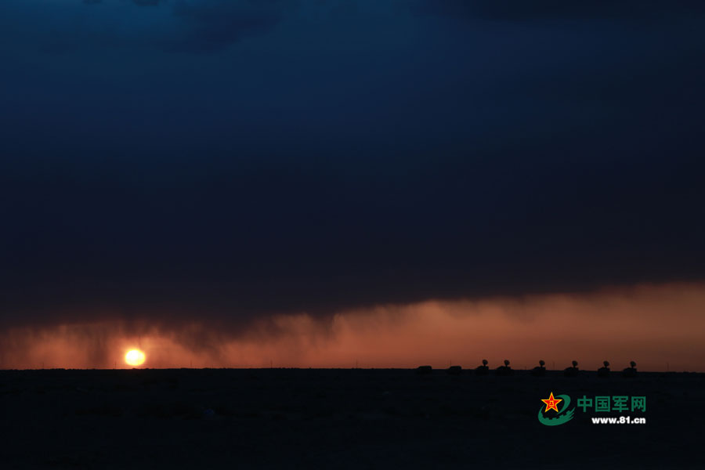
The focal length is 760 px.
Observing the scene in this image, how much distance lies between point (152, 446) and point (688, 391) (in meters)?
59.2

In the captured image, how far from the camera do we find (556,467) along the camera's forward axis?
88.5 feet

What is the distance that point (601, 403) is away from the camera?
50.3 metres

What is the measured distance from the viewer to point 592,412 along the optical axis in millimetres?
45562

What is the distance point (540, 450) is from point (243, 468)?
489 inches

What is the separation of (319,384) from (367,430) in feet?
124

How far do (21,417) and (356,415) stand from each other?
18.0 metres

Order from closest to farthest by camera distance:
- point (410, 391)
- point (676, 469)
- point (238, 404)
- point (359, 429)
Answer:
point (676, 469), point (359, 429), point (238, 404), point (410, 391)

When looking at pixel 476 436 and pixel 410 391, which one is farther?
pixel 410 391

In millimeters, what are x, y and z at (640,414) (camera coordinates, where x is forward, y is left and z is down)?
(45875, -17299, 10803)

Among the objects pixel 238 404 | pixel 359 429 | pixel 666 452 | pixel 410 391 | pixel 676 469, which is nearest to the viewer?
pixel 676 469

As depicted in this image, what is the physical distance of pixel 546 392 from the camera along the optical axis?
61875mm

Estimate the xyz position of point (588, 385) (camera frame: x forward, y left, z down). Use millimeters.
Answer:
(76438, -23647, 15020)

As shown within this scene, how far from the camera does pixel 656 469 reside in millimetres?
26062

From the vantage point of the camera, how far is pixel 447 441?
112 ft

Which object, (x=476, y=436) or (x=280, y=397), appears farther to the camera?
(x=280, y=397)

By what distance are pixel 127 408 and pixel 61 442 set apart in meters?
10.2

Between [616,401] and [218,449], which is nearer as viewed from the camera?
[218,449]

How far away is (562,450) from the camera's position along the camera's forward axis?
31875mm

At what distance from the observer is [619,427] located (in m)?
39.4

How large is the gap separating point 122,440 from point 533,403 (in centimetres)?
2817

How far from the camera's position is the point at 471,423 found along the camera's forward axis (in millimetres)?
40469

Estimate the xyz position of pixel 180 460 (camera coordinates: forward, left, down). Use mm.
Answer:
(29656, 6679, 8779)
